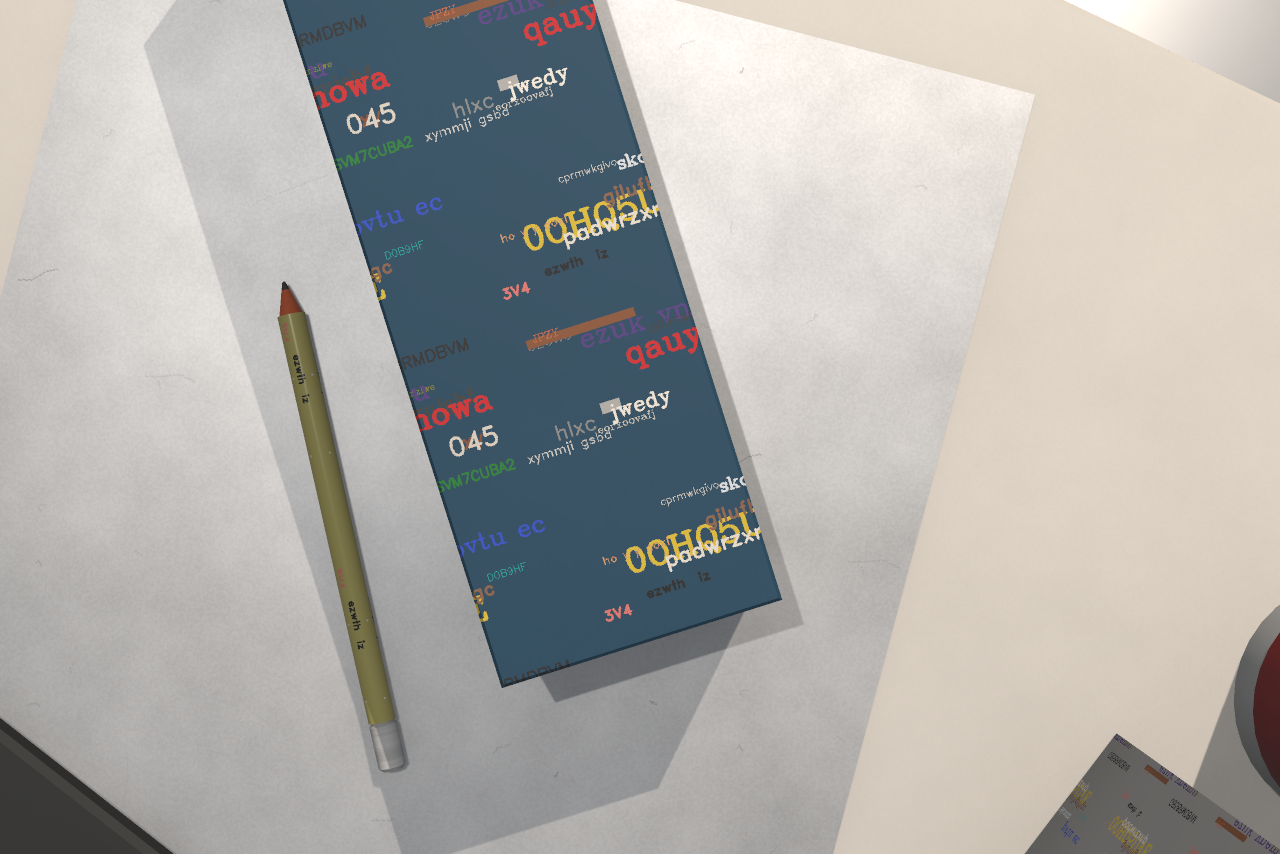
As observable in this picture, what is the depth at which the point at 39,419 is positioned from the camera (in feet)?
1.503

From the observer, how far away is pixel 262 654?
45.8cm

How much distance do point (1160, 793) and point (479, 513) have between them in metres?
0.177

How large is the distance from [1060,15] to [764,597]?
0.185m

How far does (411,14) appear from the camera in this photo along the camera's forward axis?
1.277 feet

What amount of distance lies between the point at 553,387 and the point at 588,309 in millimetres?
20

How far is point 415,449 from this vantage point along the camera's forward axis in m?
0.457

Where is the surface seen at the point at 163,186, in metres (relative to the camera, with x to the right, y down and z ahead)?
(-0.129, -0.065, 0.457)

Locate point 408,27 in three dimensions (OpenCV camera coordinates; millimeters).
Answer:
(-53, -92, 389)

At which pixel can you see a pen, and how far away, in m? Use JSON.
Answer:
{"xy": [340, 533], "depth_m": 0.450}

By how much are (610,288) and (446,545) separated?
10.4 cm

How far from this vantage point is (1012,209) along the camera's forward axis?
457 millimetres

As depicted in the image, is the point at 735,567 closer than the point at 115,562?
Yes

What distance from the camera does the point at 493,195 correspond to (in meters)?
0.390

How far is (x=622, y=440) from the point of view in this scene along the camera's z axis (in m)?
0.390

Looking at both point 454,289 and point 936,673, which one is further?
point 936,673

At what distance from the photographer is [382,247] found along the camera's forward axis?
1.280ft
